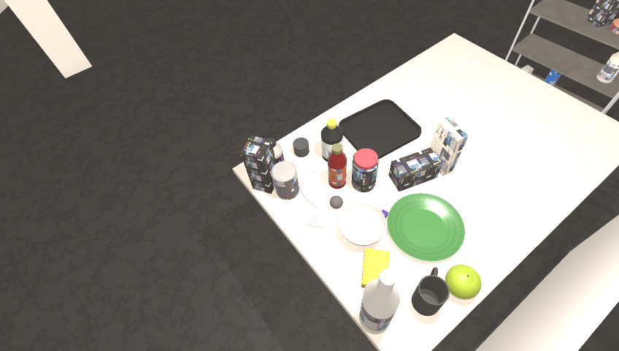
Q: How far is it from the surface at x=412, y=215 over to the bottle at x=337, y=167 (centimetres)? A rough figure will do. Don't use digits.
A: Twenty-six centimetres
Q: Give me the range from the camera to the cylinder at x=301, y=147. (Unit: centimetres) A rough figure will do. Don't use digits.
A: One hundred seventeen centimetres
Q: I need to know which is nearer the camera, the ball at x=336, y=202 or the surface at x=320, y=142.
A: The ball at x=336, y=202
